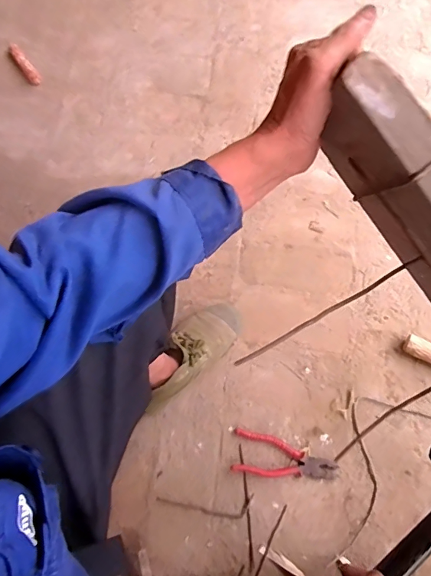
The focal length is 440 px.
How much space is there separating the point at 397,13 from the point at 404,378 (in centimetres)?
93.5

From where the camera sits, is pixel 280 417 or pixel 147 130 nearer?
pixel 280 417

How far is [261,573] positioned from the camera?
0.735 meters

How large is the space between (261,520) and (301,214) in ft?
1.979

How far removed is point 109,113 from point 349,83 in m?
0.852

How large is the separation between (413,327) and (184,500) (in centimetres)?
54.0

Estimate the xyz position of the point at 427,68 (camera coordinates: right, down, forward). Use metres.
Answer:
(0.514, -0.530, 1.075)

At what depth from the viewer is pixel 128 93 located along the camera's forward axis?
42.09 inches

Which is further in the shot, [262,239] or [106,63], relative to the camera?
[106,63]

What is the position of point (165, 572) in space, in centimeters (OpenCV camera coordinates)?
(-8.4, 47.4, 74.2)

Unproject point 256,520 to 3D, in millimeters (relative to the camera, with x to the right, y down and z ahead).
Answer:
(71, 403, 769)

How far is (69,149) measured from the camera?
1022 mm

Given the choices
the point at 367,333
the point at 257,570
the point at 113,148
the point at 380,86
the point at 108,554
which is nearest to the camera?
the point at 380,86

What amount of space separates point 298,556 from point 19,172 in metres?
0.963

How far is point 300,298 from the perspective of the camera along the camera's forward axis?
0.880m

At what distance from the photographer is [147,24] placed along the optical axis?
3.737ft

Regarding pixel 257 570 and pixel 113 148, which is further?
pixel 113 148

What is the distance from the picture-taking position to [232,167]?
37.3cm

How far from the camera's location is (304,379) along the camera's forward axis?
2.812 ft

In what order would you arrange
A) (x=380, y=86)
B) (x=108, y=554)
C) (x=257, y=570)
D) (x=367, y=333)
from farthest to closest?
(x=367, y=333), (x=257, y=570), (x=108, y=554), (x=380, y=86)

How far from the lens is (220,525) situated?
767 mm

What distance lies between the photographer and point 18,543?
0.881ft

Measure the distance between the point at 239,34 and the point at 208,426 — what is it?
0.933 metres
